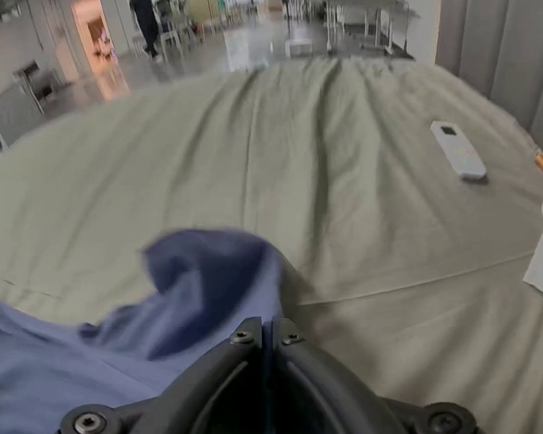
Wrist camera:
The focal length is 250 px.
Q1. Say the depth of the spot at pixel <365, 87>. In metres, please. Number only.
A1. 0.491

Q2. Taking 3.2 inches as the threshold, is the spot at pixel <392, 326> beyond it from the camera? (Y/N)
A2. Y

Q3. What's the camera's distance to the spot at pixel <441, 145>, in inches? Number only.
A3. 12.8

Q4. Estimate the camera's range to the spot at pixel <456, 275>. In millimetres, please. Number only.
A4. 197

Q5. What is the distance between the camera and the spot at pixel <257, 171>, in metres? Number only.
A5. 0.328

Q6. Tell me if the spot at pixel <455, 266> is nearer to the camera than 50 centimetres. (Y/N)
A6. Y

